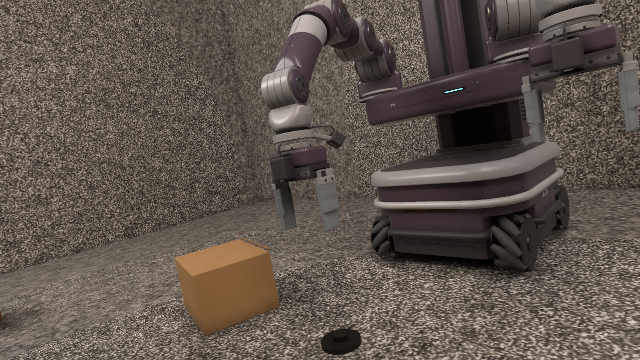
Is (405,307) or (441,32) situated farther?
(441,32)

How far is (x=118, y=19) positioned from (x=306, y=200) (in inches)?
62.91

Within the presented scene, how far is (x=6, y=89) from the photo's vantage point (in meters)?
1.88

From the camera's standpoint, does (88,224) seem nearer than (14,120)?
No

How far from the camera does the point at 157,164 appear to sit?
2.38m

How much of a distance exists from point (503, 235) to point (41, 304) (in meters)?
1.37

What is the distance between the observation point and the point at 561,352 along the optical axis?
52.2 cm

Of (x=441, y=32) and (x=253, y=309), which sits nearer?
(x=253, y=309)

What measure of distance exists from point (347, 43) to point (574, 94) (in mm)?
1042

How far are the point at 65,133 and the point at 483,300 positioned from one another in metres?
2.20

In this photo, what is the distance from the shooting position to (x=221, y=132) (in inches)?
106.75

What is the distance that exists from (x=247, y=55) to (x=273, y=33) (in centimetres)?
32.3

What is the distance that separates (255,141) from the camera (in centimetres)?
282.8

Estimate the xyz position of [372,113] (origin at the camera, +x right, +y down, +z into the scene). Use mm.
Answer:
(147, -186, 1053)

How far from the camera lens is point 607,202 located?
121.3 cm

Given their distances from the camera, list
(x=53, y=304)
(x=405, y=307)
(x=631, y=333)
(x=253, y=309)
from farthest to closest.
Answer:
(x=53, y=304) > (x=253, y=309) > (x=405, y=307) > (x=631, y=333)

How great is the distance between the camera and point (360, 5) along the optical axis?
1.97 metres

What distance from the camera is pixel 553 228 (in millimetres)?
1020

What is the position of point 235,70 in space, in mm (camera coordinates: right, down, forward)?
(-636, -824, 2828)

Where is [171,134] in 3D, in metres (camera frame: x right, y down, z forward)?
(-0.969, -0.297, 2.452)

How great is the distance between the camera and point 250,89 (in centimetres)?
275.3

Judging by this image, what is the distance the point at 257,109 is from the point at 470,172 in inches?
84.83

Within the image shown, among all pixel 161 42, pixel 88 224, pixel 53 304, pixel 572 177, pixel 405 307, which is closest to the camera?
pixel 405 307
